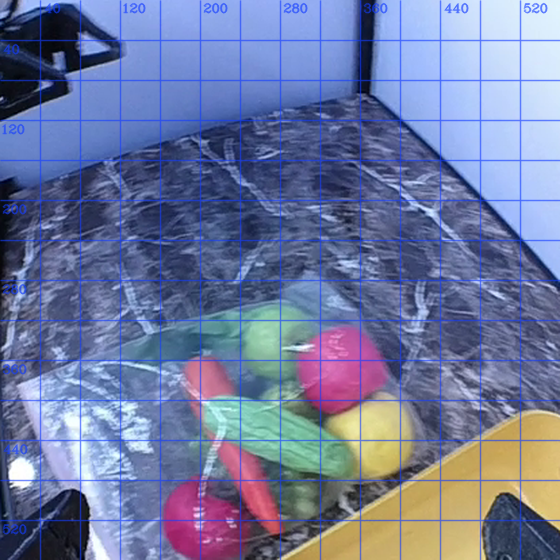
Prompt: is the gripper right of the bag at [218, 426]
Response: Yes

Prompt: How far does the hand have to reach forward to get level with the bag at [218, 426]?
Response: 8 inches

